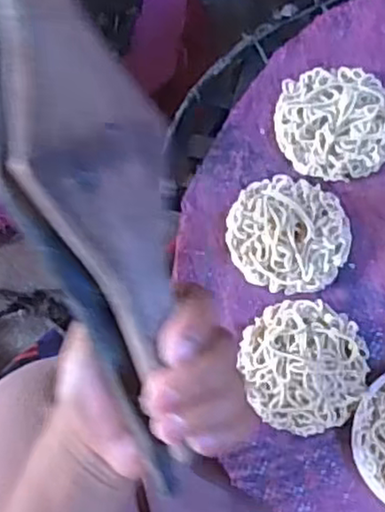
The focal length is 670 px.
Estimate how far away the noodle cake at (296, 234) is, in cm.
41.3
